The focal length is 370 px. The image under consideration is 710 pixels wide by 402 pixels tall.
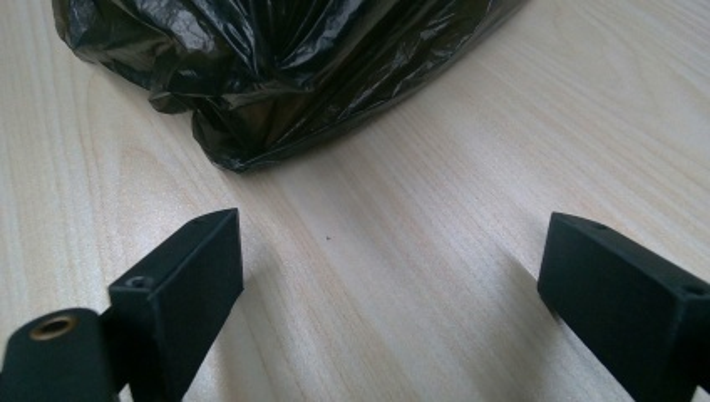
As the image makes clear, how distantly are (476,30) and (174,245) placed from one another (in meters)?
0.128

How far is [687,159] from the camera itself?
118 mm

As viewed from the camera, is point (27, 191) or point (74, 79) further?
point (74, 79)

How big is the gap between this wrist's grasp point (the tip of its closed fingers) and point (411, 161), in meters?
0.023

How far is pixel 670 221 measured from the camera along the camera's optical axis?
10.7cm

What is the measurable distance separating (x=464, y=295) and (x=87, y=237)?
0.109 m

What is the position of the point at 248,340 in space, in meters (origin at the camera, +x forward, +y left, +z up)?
(0.093, 0.027, -0.036)

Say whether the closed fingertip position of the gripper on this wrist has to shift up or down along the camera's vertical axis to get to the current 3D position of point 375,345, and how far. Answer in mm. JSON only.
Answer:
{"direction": "down", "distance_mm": 30}

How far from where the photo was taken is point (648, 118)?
127mm

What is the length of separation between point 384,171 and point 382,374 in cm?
5.9

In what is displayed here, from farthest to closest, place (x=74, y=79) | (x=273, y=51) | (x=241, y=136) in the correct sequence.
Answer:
(x=74, y=79) > (x=241, y=136) > (x=273, y=51)

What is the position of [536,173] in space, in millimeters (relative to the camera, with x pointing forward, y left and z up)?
(117, -59, 9)

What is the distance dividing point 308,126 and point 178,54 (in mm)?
42

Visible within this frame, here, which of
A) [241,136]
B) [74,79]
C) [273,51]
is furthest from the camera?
[74,79]

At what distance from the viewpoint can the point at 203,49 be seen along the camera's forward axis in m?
0.076

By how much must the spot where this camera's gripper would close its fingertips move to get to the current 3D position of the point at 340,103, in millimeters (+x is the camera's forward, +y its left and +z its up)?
(2, 13, 37)

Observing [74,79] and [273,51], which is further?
[74,79]

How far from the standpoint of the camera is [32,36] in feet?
0.493

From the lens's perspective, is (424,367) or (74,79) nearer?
(424,367)

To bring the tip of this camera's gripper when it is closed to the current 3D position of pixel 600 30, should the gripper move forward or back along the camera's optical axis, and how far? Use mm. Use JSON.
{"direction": "forward", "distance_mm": 39}

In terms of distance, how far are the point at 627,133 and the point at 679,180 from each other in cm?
2.1

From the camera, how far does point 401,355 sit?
0.091m

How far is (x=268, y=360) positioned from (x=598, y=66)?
157 mm

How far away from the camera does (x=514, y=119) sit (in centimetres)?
12.7

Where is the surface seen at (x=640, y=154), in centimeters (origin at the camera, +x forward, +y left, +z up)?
(11.9, -9.4, 1.5)

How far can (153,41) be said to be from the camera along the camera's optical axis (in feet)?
0.277

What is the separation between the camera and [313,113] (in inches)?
4.37
